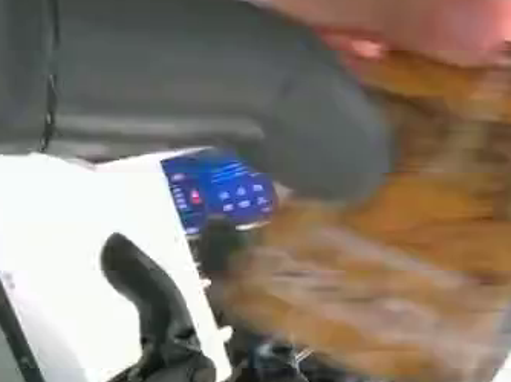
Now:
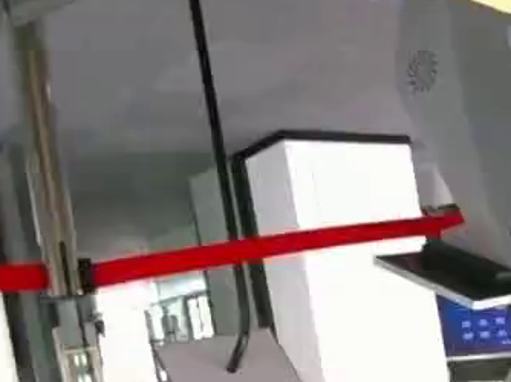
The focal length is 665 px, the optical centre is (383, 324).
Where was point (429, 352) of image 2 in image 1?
[163, 230]
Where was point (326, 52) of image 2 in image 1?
out of view
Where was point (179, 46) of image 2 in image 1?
out of view
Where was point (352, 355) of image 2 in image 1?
[73, 245]
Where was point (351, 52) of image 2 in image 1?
out of view
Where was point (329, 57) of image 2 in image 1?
out of view
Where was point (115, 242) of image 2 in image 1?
out of view
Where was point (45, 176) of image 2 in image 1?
out of view
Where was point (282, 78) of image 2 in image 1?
out of view
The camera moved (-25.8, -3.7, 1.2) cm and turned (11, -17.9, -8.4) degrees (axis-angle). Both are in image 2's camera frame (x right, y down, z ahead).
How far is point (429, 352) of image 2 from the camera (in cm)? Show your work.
Same point in image 1: (163, 230)
Lens distortion: small
Without the rotation = (163, 230) rotated by (-11, 17.9, 8.4) degrees = (385, 346)
Disparity in x = 385 - 429 = -44 px
Pixels from centre = 385 - 383 = 2 px
Depth = (focal length × move right - pixels from centre × move ahead) / disparity = (665 × (-25.8) - 2 × 1.2) / (-44) = (-17157 - 2.4) / (-44) = -17159.4 / (-44) = 390.0 cm
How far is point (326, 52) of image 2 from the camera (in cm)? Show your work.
Same point in image 1: out of view, so can't triangulate
Depth ≈ 255.2 cm
